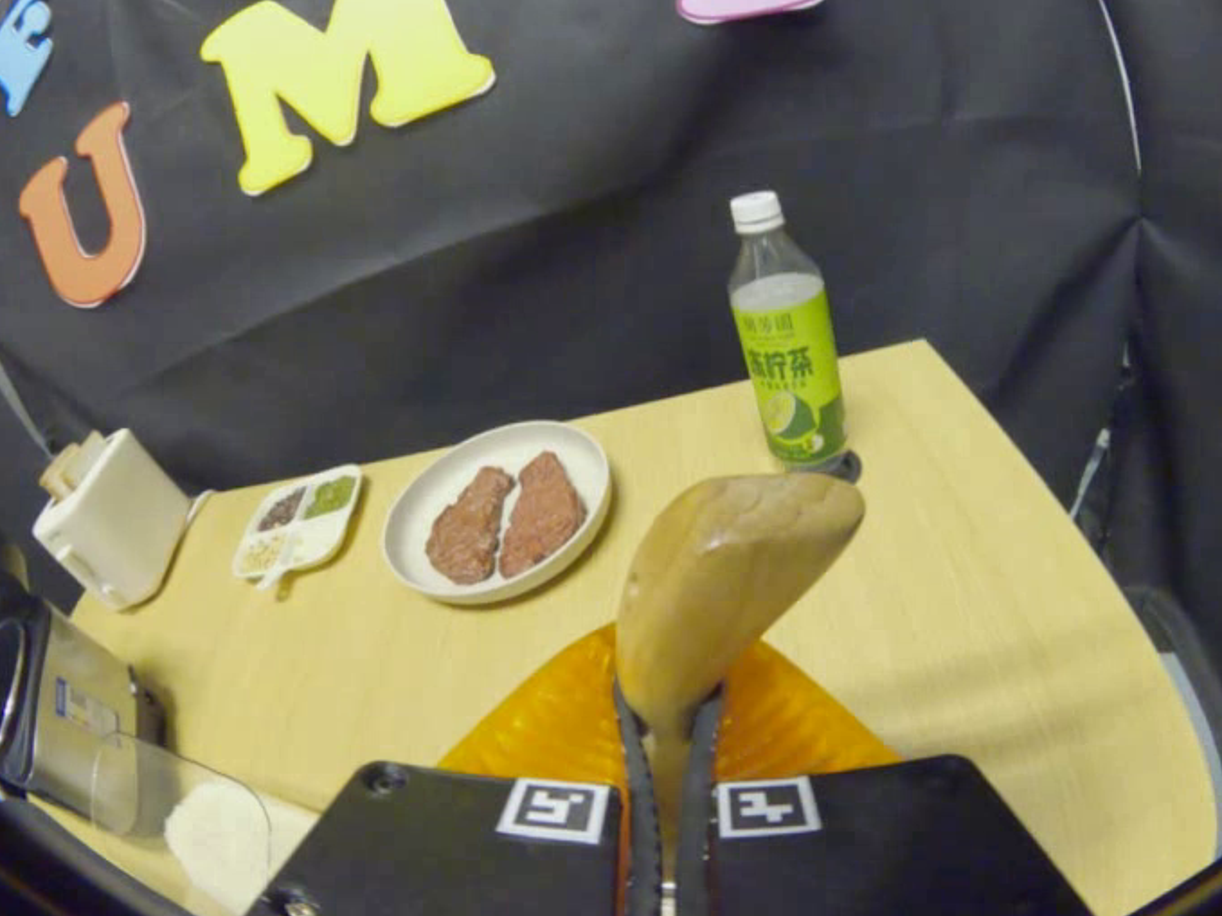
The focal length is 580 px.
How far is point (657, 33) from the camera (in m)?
0.502
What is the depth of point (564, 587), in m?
0.377
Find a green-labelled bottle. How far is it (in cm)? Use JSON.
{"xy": [776, 288], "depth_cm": 33.9}
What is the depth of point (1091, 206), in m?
0.545
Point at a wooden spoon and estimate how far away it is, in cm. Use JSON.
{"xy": [753, 531], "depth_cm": 8.4}
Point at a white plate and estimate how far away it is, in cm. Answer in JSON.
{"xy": [521, 441], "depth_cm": 51.9}
